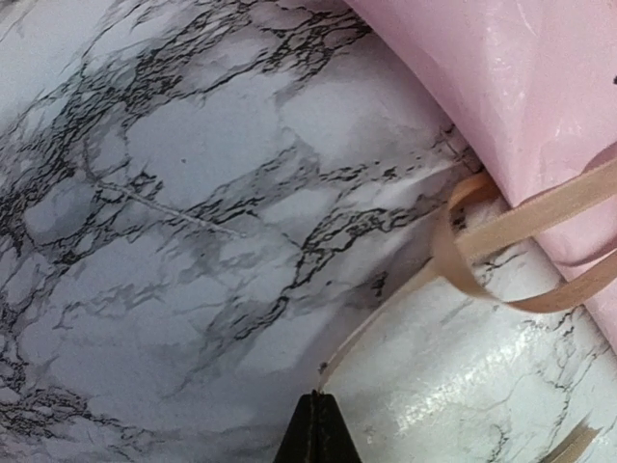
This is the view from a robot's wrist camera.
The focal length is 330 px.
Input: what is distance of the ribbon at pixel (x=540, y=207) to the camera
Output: about 9.0 centimeters
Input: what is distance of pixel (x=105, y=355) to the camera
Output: about 9.4 centimeters
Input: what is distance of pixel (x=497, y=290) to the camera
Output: about 10.1 centimeters
